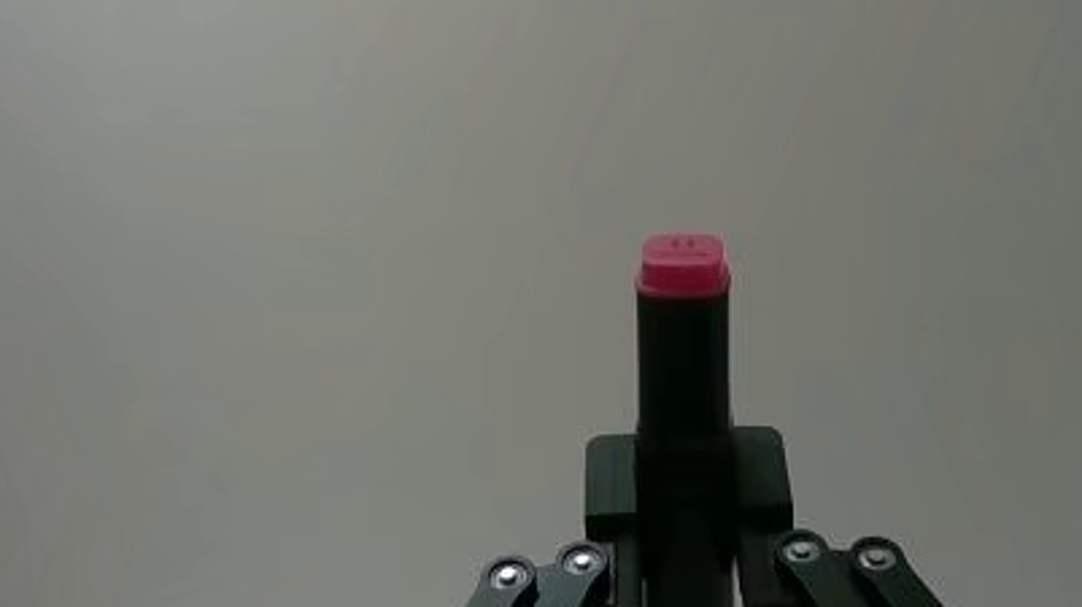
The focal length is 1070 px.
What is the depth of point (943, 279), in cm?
37.1
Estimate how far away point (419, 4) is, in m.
0.472
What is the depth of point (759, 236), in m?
0.407
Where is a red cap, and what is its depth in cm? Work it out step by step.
Position in the image: (681, 265)
Opposite edges: (640, 267), (727, 267)
Apparent size = 727 - 640 = 87 px
Physical size ≈ 1.3 cm
Distance = focal length * physical size / apparent size = 1070 * 1.3 / 87 = 16.0 cm
